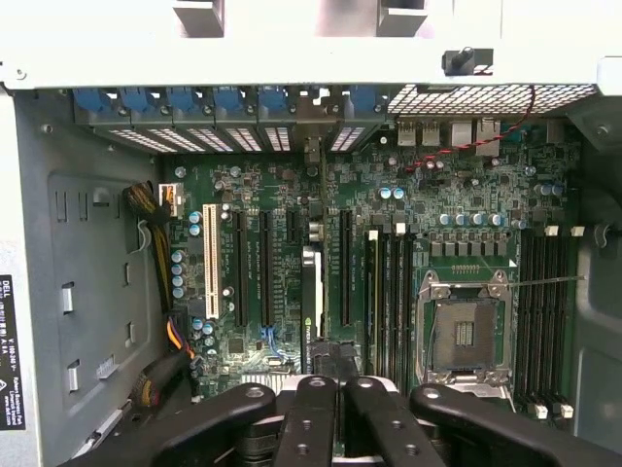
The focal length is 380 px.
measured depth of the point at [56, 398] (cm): 16.8
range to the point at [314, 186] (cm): 29.5
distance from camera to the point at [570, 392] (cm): 30.9
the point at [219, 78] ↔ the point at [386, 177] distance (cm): 18.0
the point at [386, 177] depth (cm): 29.5
